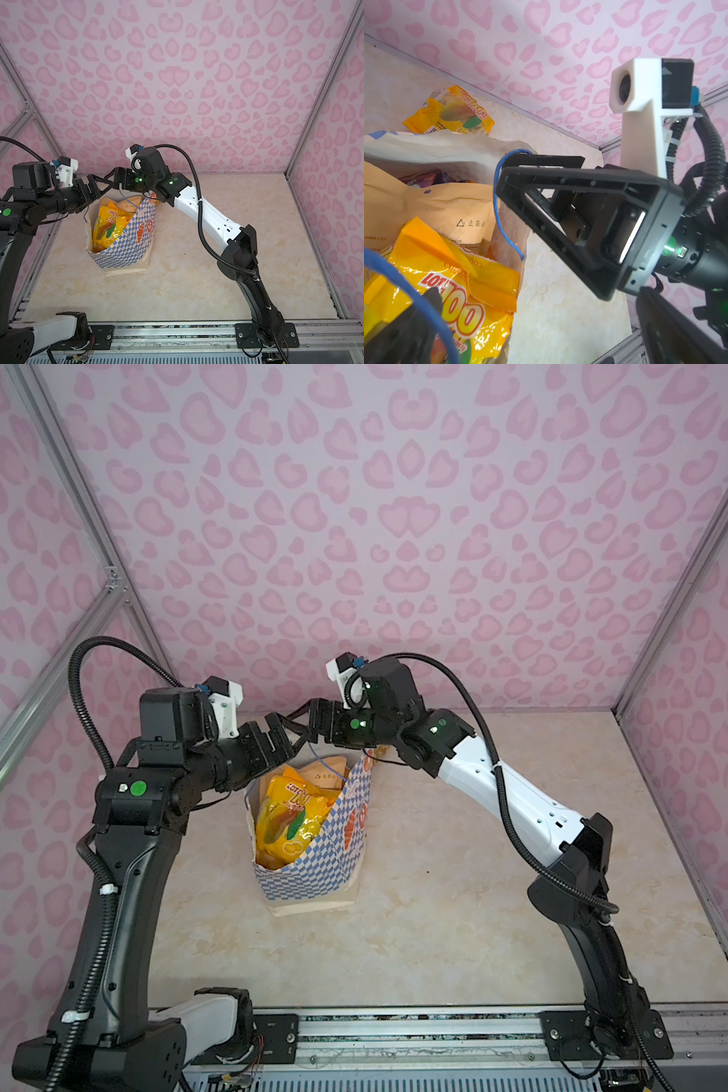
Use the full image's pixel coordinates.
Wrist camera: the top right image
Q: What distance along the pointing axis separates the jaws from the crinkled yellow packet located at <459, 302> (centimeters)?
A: 5.3
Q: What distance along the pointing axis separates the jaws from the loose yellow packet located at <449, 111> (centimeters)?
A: 38.7
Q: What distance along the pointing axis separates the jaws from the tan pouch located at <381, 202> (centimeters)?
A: 11.6
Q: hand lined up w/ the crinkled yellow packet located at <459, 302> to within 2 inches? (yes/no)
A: No.
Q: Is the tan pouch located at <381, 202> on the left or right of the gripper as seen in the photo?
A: left
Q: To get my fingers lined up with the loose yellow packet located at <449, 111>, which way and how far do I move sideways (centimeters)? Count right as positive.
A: -18.3
